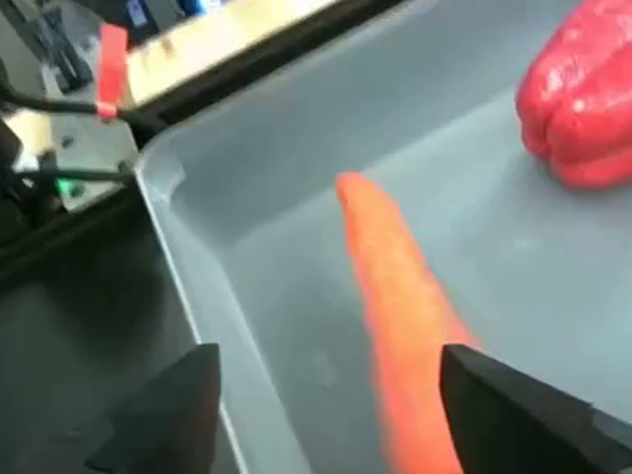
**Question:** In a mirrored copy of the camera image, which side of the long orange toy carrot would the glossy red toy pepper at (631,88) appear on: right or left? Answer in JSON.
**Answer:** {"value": "left"}

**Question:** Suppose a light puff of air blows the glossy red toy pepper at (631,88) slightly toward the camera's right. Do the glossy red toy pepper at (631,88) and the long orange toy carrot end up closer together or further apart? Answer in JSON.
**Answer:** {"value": "further apart"}

